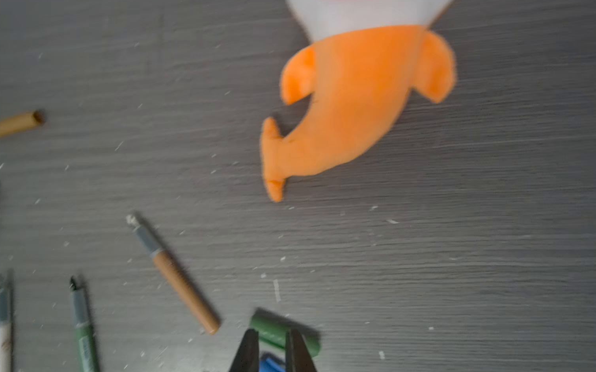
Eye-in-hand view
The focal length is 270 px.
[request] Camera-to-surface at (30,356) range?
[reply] Maybe 22 centimeters.
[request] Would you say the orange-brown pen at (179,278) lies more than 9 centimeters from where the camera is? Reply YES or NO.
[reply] YES
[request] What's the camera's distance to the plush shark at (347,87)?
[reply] It's about 18 centimeters away.
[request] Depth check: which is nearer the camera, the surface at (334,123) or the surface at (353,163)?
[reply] That's the surface at (334,123).
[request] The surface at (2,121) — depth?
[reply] 24 centimeters or so.
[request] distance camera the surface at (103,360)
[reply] Its depth is about 22 centimeters.
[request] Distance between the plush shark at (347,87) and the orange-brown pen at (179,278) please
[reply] That's roughly 20 centimeters.
